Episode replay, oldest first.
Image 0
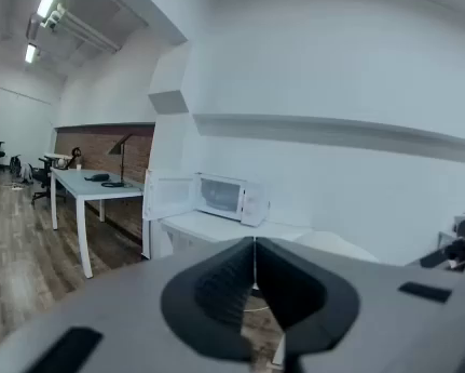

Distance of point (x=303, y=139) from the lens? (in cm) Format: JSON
{"estimate_cm": 108.1}
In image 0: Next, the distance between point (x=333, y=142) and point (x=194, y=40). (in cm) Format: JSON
{"estimate_cm": 143.9}
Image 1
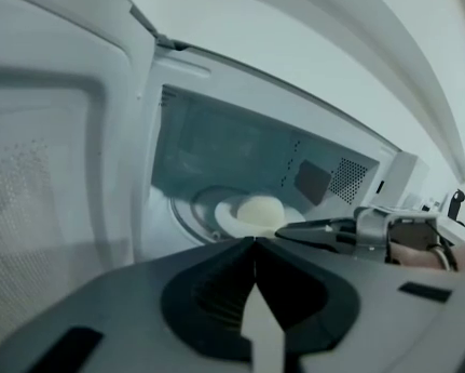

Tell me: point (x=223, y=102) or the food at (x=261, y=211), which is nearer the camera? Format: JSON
{"estimate": "point (x=223, y=102)"}
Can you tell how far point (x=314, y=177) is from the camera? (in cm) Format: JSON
{"estimate_cm": 31.0}
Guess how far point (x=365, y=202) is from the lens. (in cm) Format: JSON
{"estimate_cm": 20.5}
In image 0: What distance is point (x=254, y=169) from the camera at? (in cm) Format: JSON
{"estimate_cm": 124.5}
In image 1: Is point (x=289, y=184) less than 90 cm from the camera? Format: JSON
{"estimate": true}
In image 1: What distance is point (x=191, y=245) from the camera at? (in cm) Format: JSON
{"estimate_cm": 20.8}
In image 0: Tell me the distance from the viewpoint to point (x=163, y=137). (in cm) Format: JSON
{"estimate_cm": 138.1}
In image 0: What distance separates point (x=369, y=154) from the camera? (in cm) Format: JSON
{"estimate_cm": 89.5}
